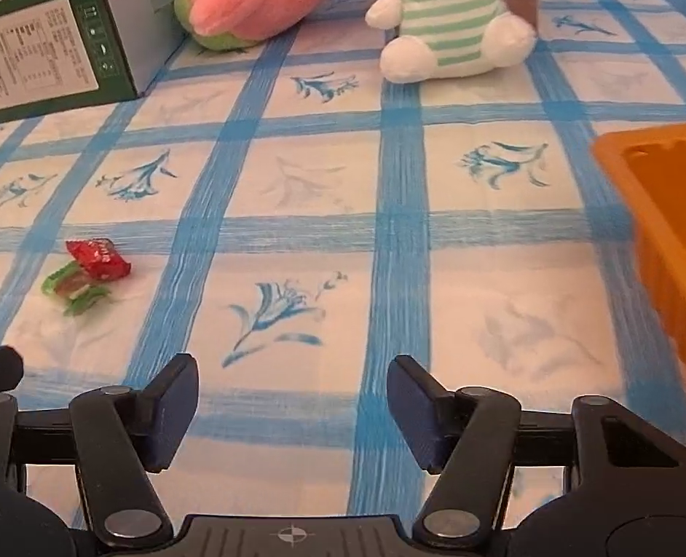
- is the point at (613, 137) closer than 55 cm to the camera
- Yes
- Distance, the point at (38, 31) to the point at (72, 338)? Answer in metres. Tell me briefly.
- distance from the point at (38, 31) to the point at (72, 338) is roughly 0.31 m
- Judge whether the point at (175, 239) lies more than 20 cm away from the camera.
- Yes
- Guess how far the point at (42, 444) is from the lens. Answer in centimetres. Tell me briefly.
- Along the camera's viewing axis, the point at (42, 444) is 8 cm out.
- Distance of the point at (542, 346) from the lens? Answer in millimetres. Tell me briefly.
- In this image, the depth of the point at (542, 346) is roughly 234 mm.
